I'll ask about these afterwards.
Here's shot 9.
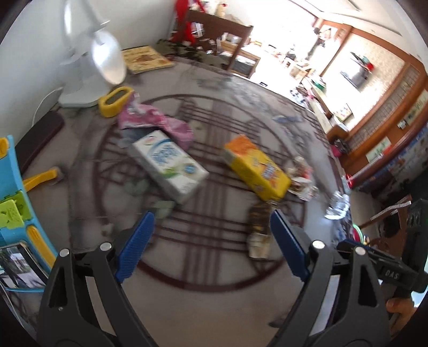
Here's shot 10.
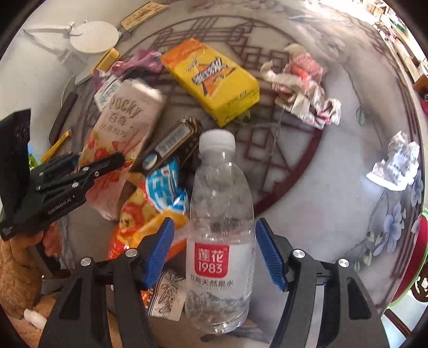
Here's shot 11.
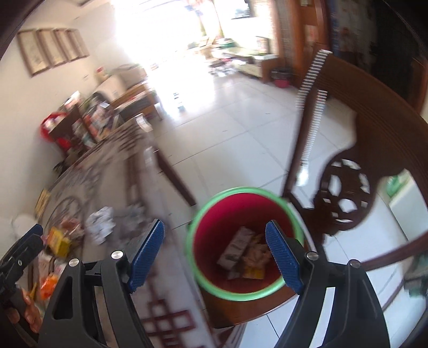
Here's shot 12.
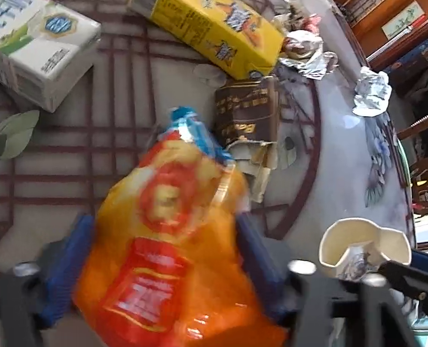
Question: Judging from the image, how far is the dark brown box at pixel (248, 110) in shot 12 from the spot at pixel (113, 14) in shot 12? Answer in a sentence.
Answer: Measured point to point, the dark brown box at pixel (248, 110) in shot 12 and the spot at pixel (113, 14) in shot 12 are 137mm apart.

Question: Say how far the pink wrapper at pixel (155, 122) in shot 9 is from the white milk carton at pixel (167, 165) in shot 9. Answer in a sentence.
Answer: Measured point to point, the pink wrapper at pixel (155, 122) in shot 9 and the white milk carton at pixel (167, 165) in shot 9 are 96mm apart.

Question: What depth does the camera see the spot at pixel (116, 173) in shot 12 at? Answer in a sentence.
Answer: The spot at pixel (116, 173) in shot 12 has a depth from the camera of 150mm.

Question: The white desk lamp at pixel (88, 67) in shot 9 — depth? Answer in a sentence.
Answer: In camera coordinates, the white desk lamp at pixel (88, 67) in shot 9 has a depth of 220mm.

